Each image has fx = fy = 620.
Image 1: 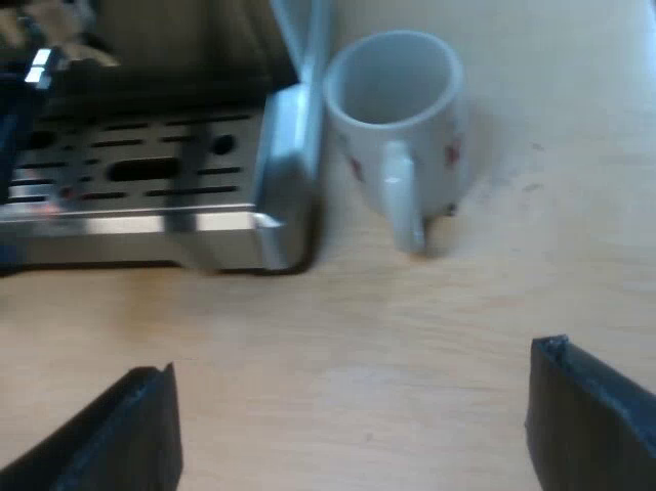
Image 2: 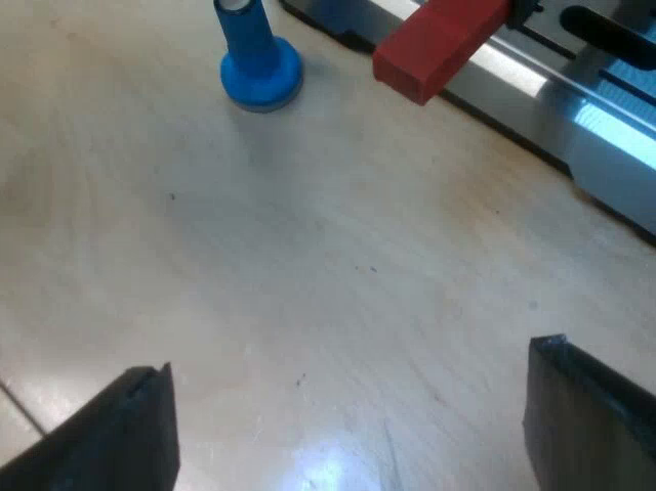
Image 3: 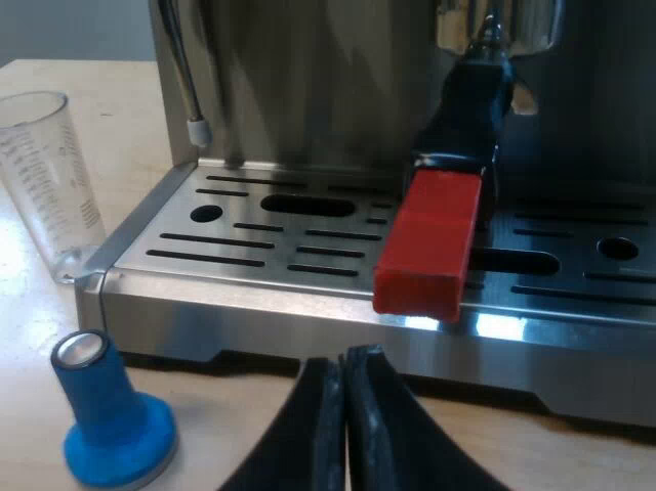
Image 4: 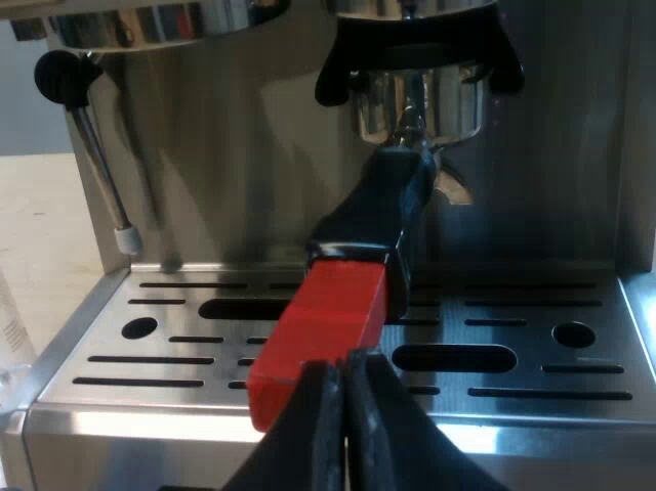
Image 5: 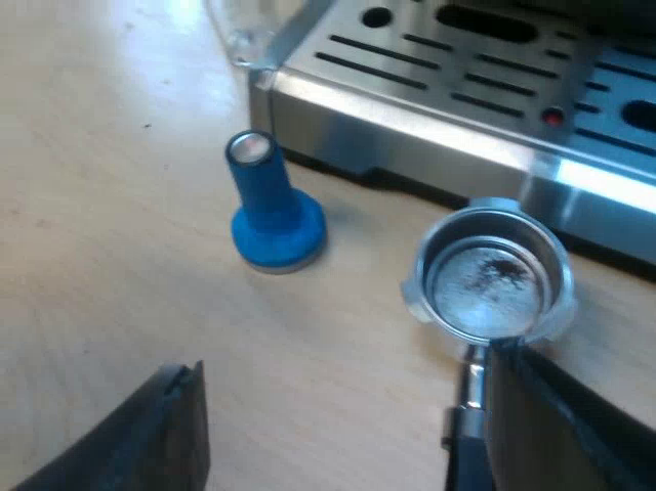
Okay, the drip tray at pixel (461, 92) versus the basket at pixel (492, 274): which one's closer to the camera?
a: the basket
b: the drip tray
a
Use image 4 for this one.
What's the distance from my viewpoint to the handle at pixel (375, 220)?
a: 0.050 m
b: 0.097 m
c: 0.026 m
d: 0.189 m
d
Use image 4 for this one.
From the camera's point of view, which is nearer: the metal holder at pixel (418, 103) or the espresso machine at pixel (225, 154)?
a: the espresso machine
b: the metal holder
b
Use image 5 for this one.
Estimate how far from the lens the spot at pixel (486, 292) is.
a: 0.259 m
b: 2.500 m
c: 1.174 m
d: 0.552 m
a
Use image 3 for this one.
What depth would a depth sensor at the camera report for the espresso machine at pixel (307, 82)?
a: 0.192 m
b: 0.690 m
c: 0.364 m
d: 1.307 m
c
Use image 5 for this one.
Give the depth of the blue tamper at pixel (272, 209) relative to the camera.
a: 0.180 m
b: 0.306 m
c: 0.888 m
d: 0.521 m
b
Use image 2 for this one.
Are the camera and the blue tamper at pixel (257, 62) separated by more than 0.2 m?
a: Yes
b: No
a
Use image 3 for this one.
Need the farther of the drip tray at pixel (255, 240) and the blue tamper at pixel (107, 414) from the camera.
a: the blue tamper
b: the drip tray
b
